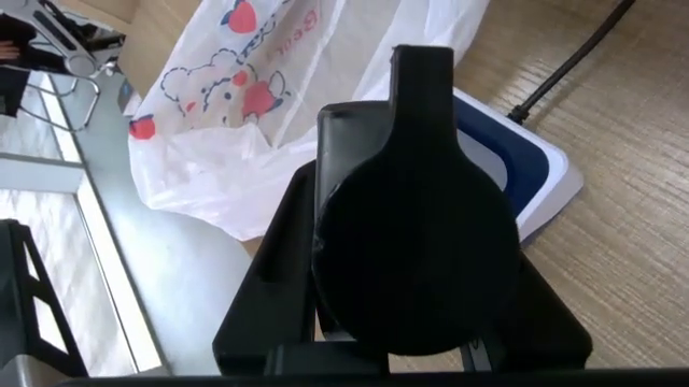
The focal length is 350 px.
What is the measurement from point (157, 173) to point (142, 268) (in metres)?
1.720

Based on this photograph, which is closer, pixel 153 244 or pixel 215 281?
pixel 215 281

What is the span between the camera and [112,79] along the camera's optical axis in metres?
2.203

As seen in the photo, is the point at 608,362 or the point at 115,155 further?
the point at 115,155

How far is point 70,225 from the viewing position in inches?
85.62

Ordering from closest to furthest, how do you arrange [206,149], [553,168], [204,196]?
[553,168]
[204,196]
[206,149]

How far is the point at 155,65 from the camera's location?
0.481 m

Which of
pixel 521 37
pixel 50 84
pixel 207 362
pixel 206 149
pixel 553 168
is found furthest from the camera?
pixel 50 84

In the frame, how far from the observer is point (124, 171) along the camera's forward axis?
197.1 cm

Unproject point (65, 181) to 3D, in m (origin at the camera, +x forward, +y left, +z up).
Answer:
(2.159, 1.725, 0.070)

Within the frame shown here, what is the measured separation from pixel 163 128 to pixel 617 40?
1.097 feet

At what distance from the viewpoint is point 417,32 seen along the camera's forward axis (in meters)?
0.234

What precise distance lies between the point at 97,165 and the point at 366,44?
2.464 metres

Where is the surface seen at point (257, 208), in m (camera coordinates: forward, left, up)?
(0.258, 0.063, -0.011)

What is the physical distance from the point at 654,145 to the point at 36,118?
3.194 m

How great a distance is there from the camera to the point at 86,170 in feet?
7.330

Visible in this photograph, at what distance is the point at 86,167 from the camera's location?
2.258 metres

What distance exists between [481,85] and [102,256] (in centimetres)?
223.7

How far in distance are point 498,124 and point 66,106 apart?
10.300 feet

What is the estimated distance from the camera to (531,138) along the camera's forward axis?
0.486 ft

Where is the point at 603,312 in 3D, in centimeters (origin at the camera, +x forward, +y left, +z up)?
(16.8, -12.3, -5.7)

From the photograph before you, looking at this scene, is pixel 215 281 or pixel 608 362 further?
pixel 215 281

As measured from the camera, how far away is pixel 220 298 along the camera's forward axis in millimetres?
1388
